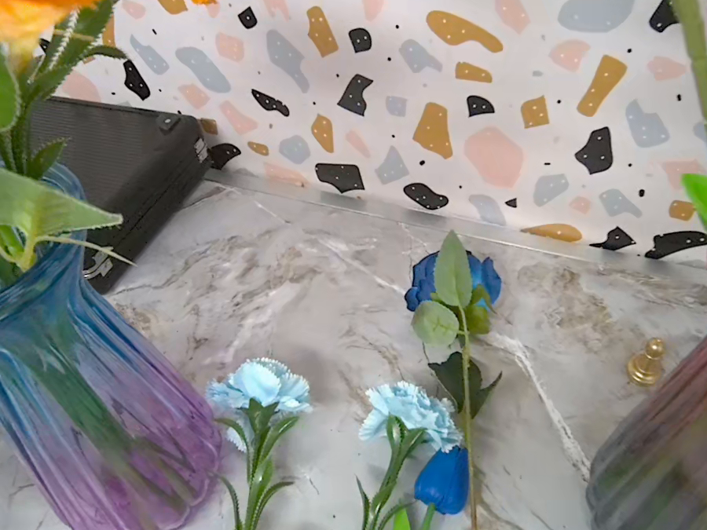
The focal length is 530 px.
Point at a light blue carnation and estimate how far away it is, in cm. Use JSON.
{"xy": [404, 402], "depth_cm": 34.2}
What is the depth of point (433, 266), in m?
0.421
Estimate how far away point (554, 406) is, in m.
0.401
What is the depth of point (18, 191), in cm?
16.8
